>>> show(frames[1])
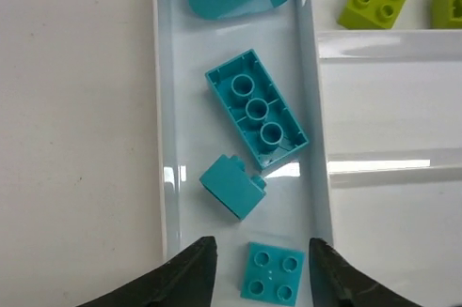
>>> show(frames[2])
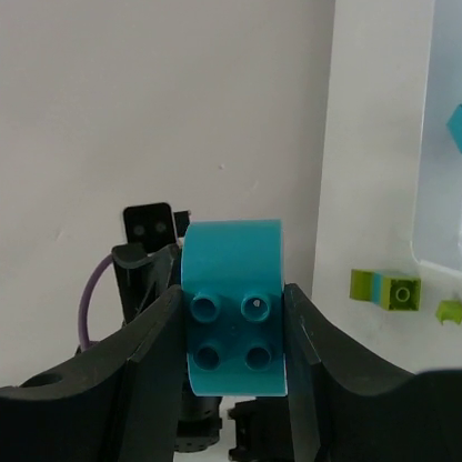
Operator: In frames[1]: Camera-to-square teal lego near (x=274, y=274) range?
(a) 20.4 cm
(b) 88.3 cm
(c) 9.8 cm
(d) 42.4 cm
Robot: (a)
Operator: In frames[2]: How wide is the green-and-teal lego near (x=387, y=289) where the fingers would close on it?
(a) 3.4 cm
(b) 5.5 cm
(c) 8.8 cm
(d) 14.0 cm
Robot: (a)
